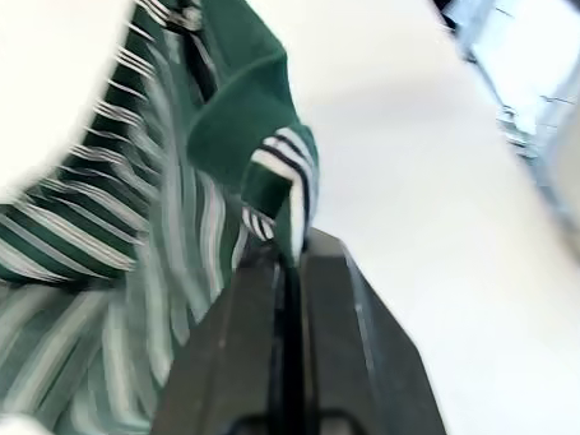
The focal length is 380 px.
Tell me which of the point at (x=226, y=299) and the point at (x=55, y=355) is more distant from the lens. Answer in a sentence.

The point at (x=55, y=355) is deeper.

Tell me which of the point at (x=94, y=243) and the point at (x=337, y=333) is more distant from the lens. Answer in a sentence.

The point at (x=94, y=243) is deeper.

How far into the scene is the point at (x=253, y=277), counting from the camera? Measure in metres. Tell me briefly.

Around 0.068 meters.

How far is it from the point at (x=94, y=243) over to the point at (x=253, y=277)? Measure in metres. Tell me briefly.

Around 0.247 meters.

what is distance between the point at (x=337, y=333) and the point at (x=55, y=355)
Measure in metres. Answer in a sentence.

It comes to 0.235 meters.

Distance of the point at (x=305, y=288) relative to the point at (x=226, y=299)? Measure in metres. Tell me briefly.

Close to 0.014 meters.

